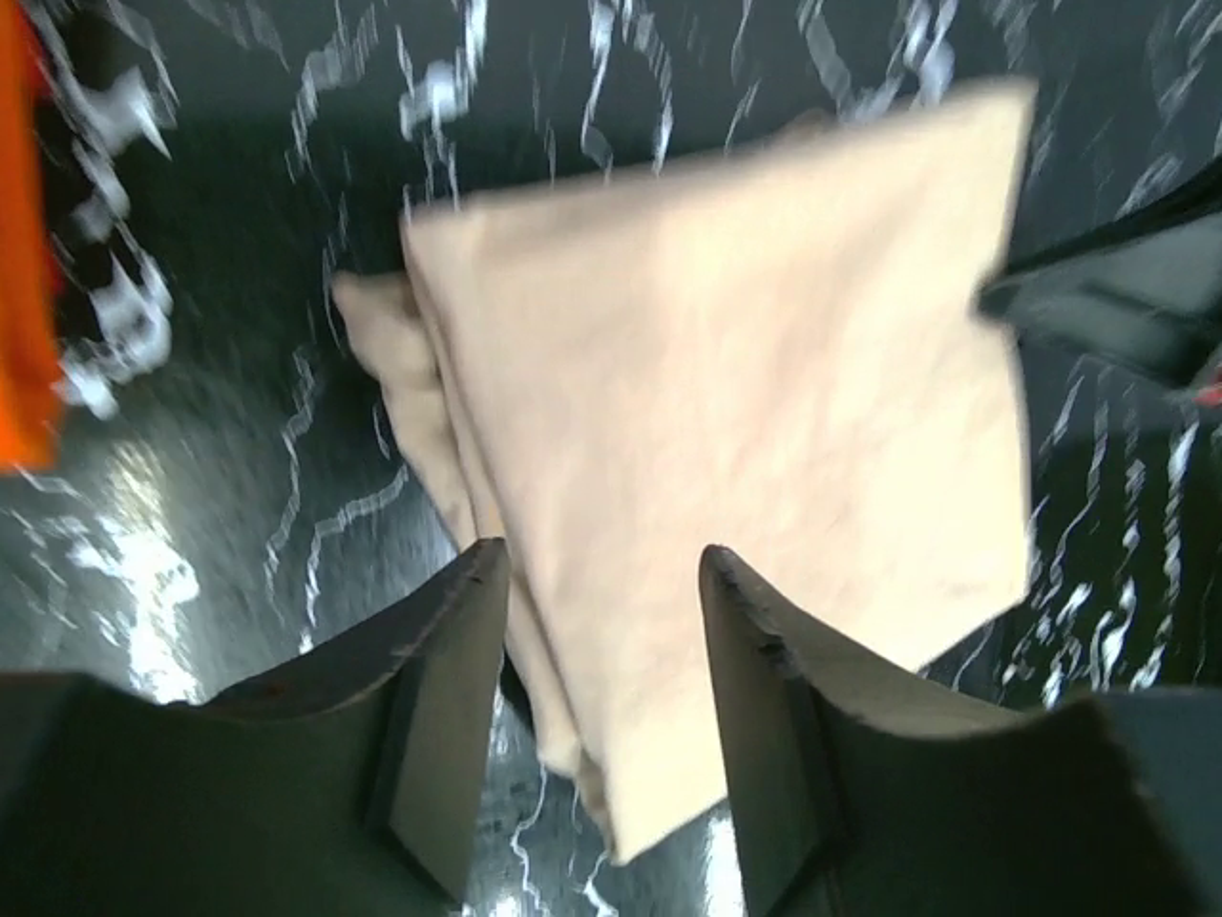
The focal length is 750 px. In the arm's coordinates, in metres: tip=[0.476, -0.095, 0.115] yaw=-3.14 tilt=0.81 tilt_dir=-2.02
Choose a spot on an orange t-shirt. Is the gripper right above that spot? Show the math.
Orange t-shirt: at (31, 405)
Spot straight below the gripper: (497, 492)
Error right in the picture ~ -0.101 m
Error up in the picture ~ 0.030 m
Picture right, in the arm's axes = (cos(yaw), sin(yaw)) = (cos(-3.14), sin(-3.14)) = (-1.000, -0.002)
Picture up, in the arm's axes = (-sin(yaw), cos(yaw)) = (0.002, -1.000)
Move = error right * picture right + error up * picture up = -0.101 * (-1.000, -0.002) + 0.030 * (0.002, -1.000) = (0.101, -0.030) m
New position = tip + move = (0.476, -0.095) + (0.101, -0.030) = (0.577, -0.125) m
Distance to move = sqrt(0.101**2 + (-0.030)**2) = 0.105 m
Lined up (within 0.02 m)? 0.105 >= 0.02, so no
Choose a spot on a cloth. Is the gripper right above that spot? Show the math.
Cloth: at (638, 371)
Spot straight below the gripper: (497, 492)
Error right in the picture ~ 0.046 m
Error up in the picture ~ 0.035 m
Picture right, in the arm's axes = (cos(yaw), sin(yaw)) = (cos(-3.14), sin(-3.14)) = (-1.000, -0.002)
Picture up, in the arm's axes = (-sin(yaw), cos(yaw)) = (0.002, -1.000)
Move = error right * picture right + error up * picture up = 0.046 * (-1.000, -0.002) + 0.035 * (0.002, -1.000) = (-0.046, -0.035) m
New position = tip + move = (0.476, -0.095) + (-0.046, -0.035) = (0.430, -0.130) m
Distance to move = sqrt((-0.046)**2 + (-0.035)**2) = 0.058 m
Lined up (within 0.02 m)? 0.058 >= 0.02, so no
